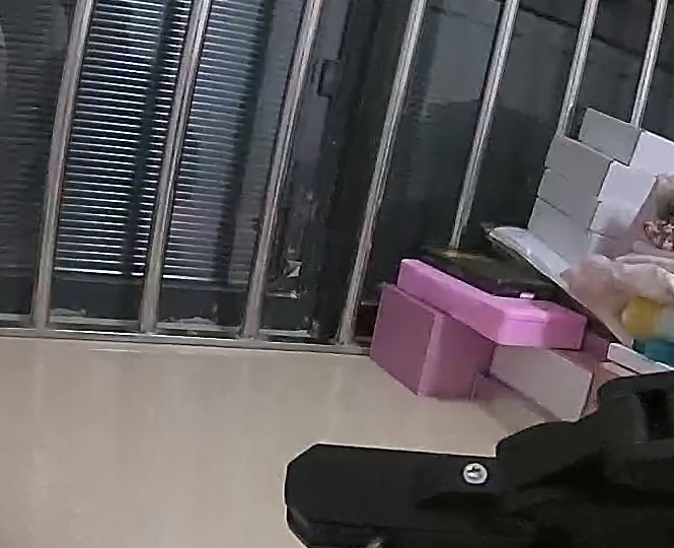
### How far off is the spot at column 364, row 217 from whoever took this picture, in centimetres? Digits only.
90.0

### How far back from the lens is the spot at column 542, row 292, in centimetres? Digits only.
78.6

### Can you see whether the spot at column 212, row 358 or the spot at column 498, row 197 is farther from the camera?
spot at column 498, row 197

